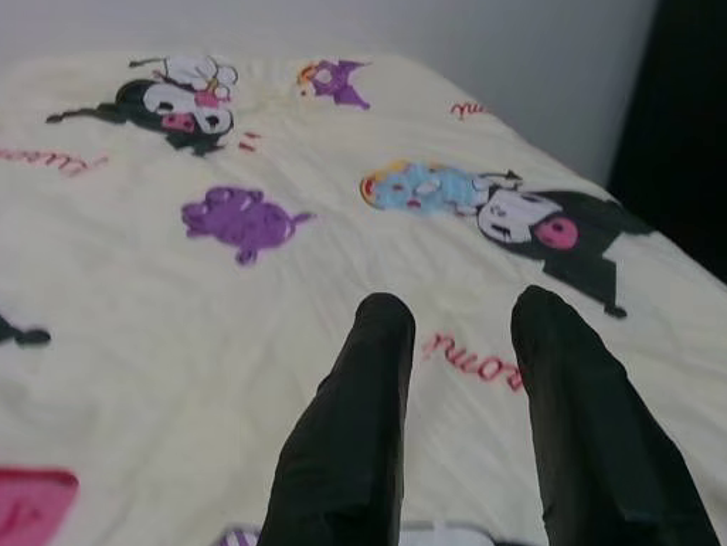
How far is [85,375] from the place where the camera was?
36.5 cm

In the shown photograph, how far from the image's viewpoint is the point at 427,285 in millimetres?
472

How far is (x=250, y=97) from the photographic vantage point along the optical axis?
79.9cm

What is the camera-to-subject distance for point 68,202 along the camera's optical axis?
550mm

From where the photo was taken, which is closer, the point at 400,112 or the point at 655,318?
the point at 655,318

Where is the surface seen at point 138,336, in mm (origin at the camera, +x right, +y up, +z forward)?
(-150, -42, 396)

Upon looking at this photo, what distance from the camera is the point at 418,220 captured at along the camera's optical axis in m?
0.554

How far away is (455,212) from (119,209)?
12.41 inches

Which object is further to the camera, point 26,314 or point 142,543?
point 26,314

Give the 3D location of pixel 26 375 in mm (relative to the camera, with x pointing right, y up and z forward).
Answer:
(-203, -61, 362)

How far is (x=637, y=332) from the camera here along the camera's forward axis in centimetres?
43.0

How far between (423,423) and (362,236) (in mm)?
225

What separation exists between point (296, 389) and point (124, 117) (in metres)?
0.506

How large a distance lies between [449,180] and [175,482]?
0.424 metres

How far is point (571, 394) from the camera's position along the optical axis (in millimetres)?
75

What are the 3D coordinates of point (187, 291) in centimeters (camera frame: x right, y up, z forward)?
(-13.2, -1.4, 44.5)

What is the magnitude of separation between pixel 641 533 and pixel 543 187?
58.5 centimetres

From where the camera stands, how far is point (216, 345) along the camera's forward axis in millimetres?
395

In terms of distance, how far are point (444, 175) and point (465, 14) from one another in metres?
0.426

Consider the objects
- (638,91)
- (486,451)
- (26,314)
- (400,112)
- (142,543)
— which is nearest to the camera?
(142,543)

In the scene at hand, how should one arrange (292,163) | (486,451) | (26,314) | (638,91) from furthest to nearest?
(638,91)
(292,163)
(26,314)
(486,451)

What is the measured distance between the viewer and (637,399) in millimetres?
73

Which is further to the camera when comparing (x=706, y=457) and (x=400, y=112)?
(x=400, y=112)
